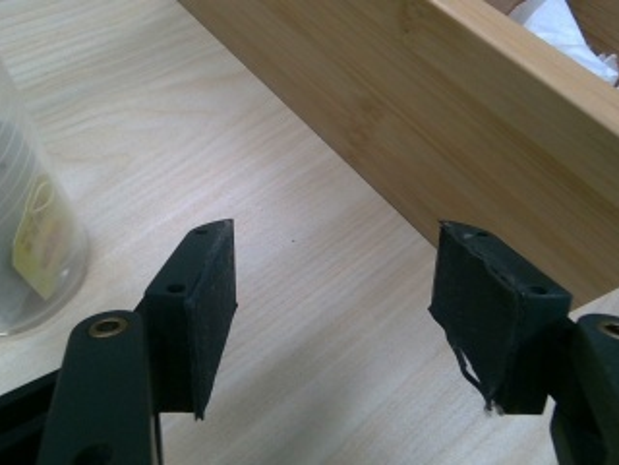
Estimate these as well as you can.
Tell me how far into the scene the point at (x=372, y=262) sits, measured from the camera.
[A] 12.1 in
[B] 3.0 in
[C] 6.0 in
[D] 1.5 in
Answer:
C
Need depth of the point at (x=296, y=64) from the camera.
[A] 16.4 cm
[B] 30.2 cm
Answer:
A
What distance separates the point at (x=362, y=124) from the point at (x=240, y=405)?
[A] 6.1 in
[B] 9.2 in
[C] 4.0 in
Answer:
C
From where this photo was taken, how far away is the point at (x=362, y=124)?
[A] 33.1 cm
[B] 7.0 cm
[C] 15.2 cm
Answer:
C
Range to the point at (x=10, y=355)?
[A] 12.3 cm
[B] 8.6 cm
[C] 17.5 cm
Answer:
A
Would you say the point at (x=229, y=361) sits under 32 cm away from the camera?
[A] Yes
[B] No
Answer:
A
